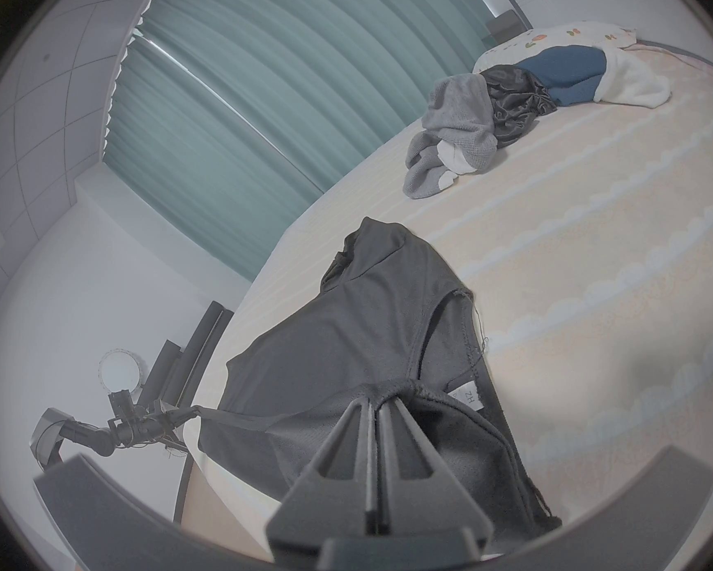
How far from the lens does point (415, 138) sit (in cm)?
36.4

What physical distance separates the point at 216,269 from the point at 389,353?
2.65 metres

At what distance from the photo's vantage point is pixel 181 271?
1.94m

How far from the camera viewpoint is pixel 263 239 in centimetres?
204.8

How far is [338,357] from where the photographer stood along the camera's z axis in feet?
0.79

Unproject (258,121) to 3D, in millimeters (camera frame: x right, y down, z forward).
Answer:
(-728, -1185, 1243)

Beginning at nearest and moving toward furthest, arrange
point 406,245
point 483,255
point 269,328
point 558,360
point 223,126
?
point 558,360, point 483,255, point 406,245, point 269,328, point 223,126

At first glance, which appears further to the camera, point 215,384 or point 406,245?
point 215,384

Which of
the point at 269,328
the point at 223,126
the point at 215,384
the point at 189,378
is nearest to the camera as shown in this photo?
the point at 269,328

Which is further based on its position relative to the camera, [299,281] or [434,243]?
[299,281]

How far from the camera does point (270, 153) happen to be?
1420 mm

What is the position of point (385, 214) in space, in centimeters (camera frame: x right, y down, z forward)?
(5.5, -13.6, 39.4)

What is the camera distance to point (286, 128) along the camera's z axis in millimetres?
1276

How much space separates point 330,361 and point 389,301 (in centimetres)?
10.0

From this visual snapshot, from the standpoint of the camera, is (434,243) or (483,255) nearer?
(483,255)

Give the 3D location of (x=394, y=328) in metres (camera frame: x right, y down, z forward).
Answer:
(0.037, 0.043, 0.206)

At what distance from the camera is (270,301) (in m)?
0.62

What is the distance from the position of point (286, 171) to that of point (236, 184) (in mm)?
511

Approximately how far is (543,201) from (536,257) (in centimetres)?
7.3

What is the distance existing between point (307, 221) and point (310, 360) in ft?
2.95

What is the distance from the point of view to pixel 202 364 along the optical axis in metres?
1.78

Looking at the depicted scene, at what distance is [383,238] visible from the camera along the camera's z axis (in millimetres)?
316

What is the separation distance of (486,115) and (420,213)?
0.21 m
